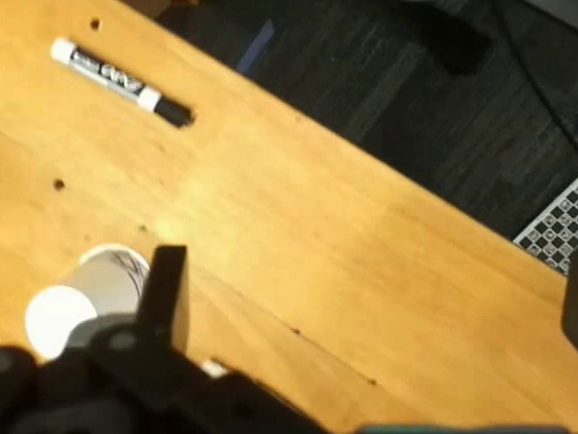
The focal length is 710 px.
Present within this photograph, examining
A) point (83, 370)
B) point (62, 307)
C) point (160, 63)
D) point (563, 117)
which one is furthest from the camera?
point (563, 117)

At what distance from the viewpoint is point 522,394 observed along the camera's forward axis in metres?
0.531

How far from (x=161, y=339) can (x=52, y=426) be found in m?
0.021

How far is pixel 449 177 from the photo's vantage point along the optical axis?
151.1cm

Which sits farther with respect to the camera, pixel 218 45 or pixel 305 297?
pixel 218 45

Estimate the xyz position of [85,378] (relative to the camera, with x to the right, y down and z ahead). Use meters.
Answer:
(-0.032, 0.026, 0.112)

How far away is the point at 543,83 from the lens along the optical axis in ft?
4.723

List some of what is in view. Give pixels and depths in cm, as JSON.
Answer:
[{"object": "marker", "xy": [119, 83], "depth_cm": 52.2}]

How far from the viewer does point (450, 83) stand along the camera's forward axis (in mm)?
1479

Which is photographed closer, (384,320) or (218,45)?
(384,320)

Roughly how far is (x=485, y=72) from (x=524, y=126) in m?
0.137

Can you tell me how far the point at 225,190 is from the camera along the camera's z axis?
0.537m

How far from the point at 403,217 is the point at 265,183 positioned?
104mm

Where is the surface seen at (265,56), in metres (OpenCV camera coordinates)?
(-0.051, -0.351, 1.519)

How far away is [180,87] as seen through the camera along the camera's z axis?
530mm

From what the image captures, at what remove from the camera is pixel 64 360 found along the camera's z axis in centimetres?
11.7

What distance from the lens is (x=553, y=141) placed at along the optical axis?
1471mm

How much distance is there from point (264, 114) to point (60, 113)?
0.165 meters
